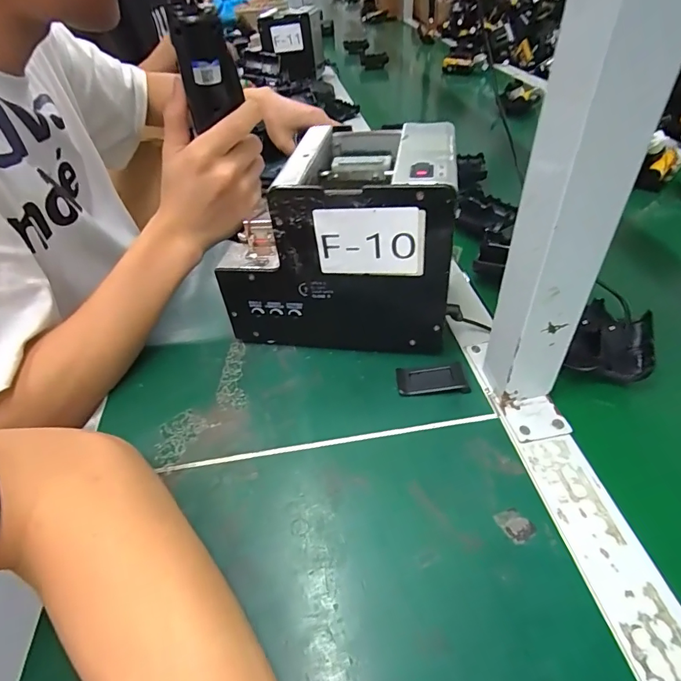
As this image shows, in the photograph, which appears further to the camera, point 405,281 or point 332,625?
point 405,281

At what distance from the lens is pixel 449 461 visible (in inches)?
11.72

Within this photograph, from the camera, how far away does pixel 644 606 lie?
22.9 cm

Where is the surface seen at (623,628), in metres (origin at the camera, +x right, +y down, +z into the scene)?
(0.143, 0.146, 0.222)

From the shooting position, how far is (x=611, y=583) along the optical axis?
0.781 ft

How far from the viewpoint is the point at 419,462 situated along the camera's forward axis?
0.982ft

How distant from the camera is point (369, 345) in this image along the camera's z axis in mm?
373

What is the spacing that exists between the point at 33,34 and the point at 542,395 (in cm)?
48.8

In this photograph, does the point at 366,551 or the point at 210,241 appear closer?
the point at 366,551

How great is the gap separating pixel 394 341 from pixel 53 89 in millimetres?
474

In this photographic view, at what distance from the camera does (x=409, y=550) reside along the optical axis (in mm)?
257

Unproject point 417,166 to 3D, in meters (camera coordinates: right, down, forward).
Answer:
(0.051, -0.115, 0.290)

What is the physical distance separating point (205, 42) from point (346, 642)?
0.39 meters

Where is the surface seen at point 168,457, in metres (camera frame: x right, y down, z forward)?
(-0.123, 0.084, 0.314)

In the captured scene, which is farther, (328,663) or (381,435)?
(381,435)

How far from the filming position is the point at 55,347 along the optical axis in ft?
1.11

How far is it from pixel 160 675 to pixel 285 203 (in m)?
0.26

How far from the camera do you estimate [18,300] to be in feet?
1.10

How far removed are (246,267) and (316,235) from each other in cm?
6.8

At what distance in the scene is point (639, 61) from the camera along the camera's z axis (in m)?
0.18

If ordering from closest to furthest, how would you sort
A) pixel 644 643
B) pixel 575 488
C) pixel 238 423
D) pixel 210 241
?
pixel 644 643, pixel 575 488, pixel 238 423, pixel 210 241

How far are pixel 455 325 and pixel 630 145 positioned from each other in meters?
0.21

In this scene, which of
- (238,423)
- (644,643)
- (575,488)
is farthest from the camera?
(238,423)
